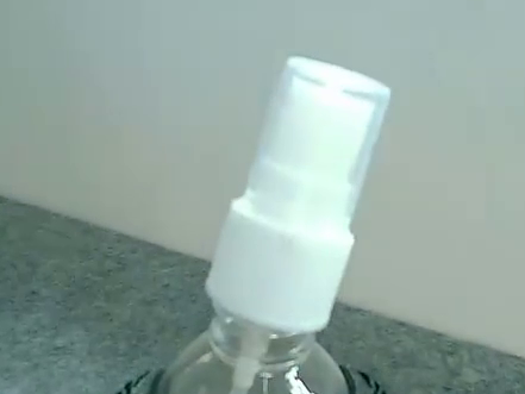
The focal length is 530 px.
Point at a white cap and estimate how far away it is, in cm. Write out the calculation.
Position in the image: (279, 262)
Edges: (249, 180), (352, 213)
Size in pixels = sqrt((352 - 249)^2 + (213 - 180)^2) = 108 px
True size: about 1.8 cm
Distance = focal length * true size / size in pixels = 530 * 1.8 / 108 = 8.8 cm
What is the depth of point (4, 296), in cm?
32.1
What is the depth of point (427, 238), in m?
0.305
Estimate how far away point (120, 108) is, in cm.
35.8
